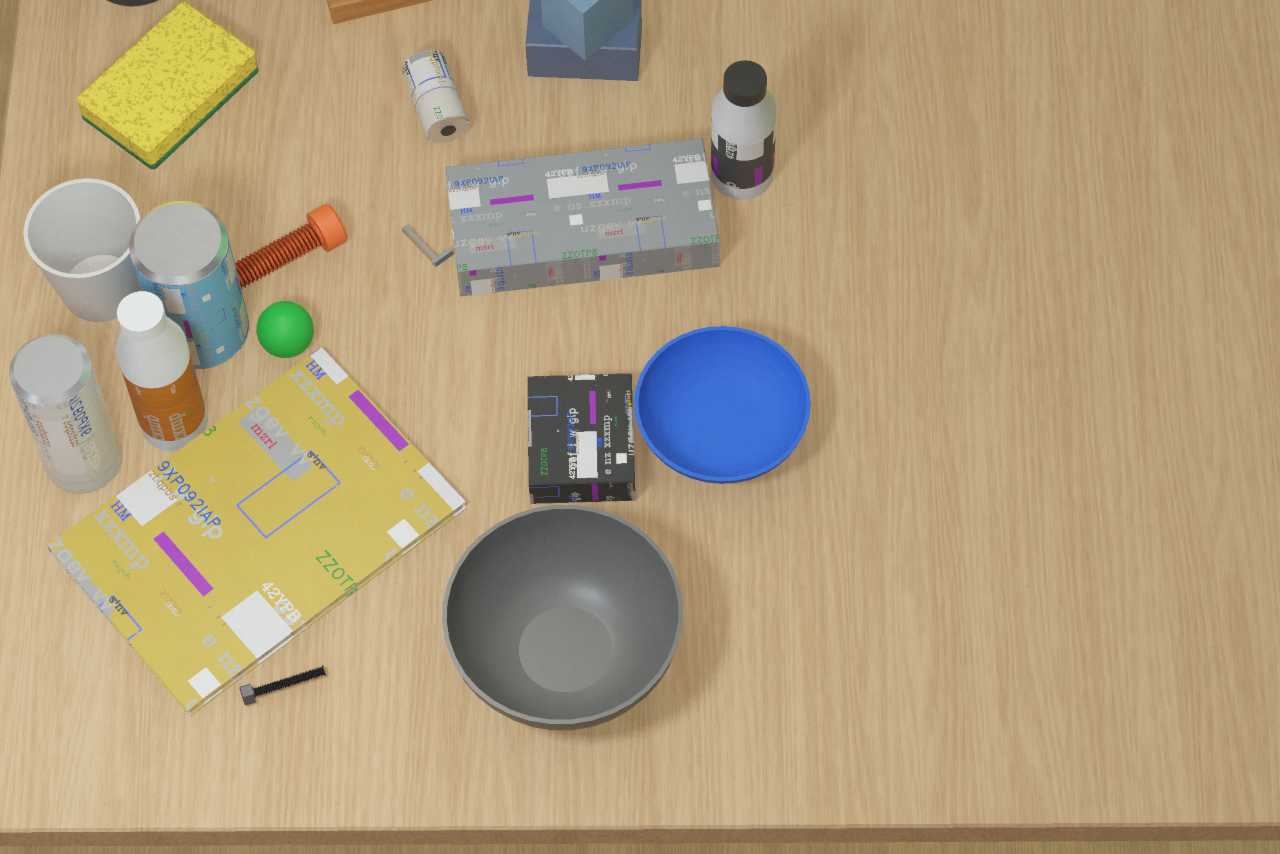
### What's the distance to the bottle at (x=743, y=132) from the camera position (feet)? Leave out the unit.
7.0

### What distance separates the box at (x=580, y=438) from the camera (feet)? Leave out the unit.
6.8

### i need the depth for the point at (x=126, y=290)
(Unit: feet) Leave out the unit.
7.0

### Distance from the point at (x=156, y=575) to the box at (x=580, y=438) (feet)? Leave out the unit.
1.0

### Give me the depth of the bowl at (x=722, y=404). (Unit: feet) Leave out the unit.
7.0

